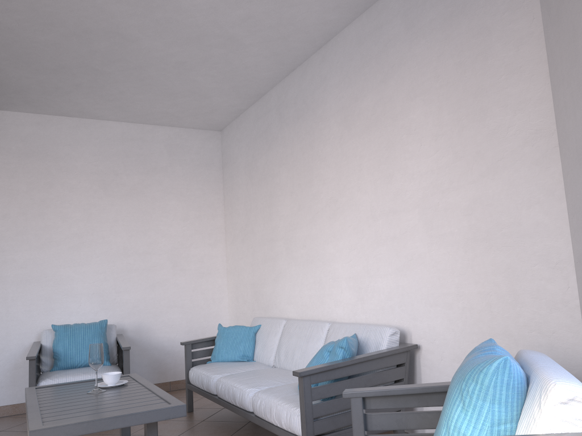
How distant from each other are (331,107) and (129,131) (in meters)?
2.63

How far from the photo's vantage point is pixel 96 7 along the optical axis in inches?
129

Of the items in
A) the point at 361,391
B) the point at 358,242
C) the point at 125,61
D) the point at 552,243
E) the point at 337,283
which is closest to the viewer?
the point at 361,391

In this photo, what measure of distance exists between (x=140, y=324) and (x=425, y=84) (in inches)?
150

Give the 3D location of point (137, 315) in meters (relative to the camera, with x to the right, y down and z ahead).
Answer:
(-1.60, 1.03, 5.27)

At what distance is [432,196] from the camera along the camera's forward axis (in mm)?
2928

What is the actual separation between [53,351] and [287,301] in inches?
84.3

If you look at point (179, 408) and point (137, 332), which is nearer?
point (179, 408)

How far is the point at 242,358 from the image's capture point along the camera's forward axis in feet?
14.1

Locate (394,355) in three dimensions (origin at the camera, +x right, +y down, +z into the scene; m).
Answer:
(0.59, 0.79, 2.90)

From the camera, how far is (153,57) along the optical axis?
4.02 meters

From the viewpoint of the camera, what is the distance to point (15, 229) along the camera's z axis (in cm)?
485

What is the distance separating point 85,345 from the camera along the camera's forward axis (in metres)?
4.54

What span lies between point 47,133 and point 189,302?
228 centimetres

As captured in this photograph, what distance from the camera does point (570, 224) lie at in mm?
2170

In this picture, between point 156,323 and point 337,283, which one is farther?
point 156,323

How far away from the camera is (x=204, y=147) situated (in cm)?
589

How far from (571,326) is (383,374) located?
3.42 feet

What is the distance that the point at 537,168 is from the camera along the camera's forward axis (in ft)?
7.65

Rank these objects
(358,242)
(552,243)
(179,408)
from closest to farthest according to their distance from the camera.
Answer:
(552,243) < (179,408) < (358,242)

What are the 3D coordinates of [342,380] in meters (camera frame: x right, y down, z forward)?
(0.29, 0.91, 2.84)

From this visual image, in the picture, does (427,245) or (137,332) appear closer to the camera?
(427,245)

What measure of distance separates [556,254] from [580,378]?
0.53 m
